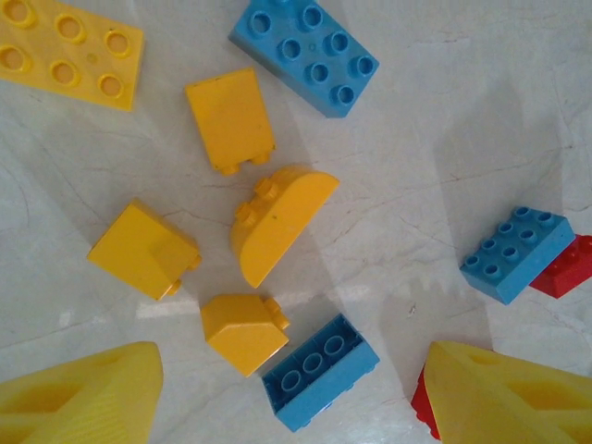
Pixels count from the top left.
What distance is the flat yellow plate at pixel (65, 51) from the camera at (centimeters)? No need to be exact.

13 cm.

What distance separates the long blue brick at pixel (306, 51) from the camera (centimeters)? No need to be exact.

16 cm.

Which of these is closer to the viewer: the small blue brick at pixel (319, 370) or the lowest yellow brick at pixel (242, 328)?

The lowest yellow brick.

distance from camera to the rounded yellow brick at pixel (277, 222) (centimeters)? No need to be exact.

16 cm.

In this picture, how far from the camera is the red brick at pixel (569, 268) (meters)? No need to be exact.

0.23 m.

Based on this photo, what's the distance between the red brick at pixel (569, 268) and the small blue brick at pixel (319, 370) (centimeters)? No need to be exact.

18 cm.

